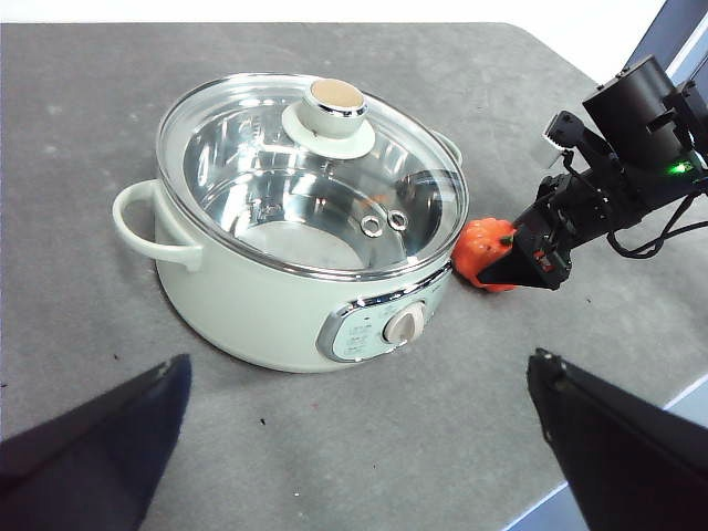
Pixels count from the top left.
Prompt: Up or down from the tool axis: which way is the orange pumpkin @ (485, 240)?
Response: down

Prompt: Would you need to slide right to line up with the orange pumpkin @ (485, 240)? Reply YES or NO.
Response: YES.

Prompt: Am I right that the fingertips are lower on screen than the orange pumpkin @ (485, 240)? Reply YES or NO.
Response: YES.

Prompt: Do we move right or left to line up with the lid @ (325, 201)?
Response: left

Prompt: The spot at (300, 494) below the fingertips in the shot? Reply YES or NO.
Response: YES.

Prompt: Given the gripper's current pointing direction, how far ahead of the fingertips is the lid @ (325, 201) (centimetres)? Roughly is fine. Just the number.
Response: 39

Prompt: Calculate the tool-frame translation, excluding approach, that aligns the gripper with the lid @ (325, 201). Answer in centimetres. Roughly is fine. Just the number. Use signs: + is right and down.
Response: (-4, 5)

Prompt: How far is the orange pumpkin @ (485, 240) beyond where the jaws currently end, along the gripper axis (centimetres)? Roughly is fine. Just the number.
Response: 37

